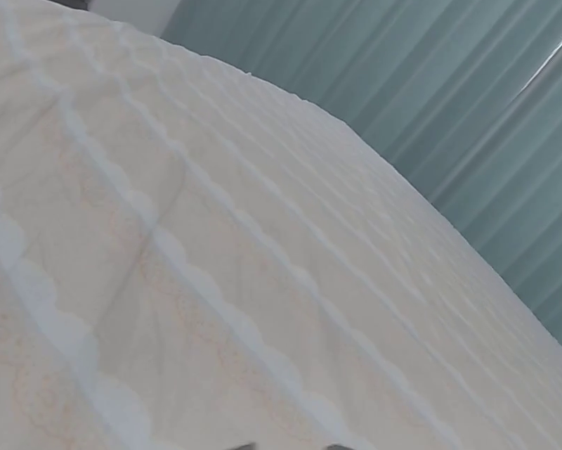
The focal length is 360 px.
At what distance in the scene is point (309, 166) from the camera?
456 millimetres

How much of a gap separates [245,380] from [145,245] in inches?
3.10

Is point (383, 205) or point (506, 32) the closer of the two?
point (383, 205)

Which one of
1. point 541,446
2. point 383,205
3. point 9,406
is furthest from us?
point 383,205

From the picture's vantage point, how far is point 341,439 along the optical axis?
14.6 cm

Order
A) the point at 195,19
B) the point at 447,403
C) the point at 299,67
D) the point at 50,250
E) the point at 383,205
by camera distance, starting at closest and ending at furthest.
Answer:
the point at 50,250 → the point at 447,403 → the point at 383,205 → the point at 299,67 → the point at 195,19

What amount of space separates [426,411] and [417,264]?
0.842ft

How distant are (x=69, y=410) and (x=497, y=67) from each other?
147.5cm

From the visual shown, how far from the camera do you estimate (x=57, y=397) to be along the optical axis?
9.1 cm

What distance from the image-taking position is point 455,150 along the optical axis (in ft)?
4.077

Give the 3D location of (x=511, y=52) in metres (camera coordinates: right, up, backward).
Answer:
(0.808, 0.631, -1.107)

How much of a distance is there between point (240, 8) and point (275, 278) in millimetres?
1803

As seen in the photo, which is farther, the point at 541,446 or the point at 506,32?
the point at 506,32

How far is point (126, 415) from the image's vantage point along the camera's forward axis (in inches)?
3.96

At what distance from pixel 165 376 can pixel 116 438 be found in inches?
1.20

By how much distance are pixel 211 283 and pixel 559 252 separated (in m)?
1.356

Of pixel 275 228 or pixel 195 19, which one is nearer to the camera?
pixel 275 228

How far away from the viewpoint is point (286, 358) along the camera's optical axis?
0.167 metres

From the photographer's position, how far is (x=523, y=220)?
1140 mm

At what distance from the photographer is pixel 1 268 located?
0.110m

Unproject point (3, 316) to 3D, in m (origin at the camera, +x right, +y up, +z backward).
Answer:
(-0.090, -0.027, -0.098)

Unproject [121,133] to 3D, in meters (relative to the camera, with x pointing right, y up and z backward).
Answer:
(-0.108, 0.063, -0.234)

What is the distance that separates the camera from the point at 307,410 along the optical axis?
0.485 feet
